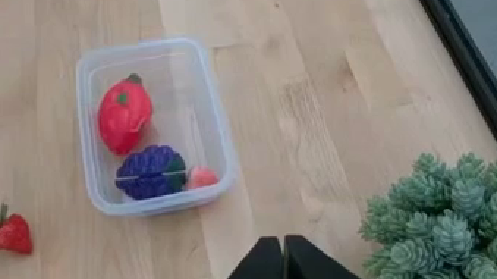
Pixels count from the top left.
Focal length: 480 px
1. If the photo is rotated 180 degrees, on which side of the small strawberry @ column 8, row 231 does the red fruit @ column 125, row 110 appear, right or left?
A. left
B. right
A
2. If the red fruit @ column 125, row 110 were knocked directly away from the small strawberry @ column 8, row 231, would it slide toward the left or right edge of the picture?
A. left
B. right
B
